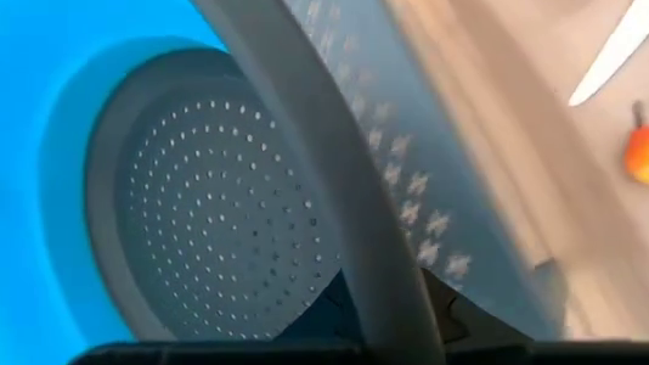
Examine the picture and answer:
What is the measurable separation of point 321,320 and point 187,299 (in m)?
0.119

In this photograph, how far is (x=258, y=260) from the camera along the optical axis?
0.471 feet

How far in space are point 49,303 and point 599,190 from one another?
0.299 metres

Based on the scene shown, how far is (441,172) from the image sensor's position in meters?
0.137

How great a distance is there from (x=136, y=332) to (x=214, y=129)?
10.4cm

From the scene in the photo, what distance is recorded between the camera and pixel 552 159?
251 millimetres

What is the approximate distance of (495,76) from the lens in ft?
0.902

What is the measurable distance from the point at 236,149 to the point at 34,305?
11.3 cm

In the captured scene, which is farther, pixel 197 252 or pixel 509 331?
pixel 197 252

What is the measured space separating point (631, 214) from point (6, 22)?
30.9cm

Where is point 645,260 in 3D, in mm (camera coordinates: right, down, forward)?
(191, 46, 220)

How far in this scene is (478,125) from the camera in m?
0.279

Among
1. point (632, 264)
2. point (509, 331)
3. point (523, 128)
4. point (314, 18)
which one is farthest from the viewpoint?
point (523, 128)

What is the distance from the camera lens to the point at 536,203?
25.5 centimetres

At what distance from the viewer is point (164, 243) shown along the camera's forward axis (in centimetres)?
16.7

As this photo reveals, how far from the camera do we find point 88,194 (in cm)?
17.7

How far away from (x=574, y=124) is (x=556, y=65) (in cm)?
4.2

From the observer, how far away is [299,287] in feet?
0.442

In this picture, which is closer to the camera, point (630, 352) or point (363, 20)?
point (630, 352)

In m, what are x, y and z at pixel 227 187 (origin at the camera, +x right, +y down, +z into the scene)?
(-0.035, 0.002, 0.145)

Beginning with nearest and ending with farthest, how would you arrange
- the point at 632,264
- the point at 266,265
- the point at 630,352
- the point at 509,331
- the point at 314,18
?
the point at 630,352 < the point at 509,331 < the point at 266,265 < the point at 314,18 < the point at 632,264

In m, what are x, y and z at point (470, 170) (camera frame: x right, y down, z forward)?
(0.050, -0.004, 0.133)

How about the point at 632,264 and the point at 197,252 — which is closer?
the point at 197,252
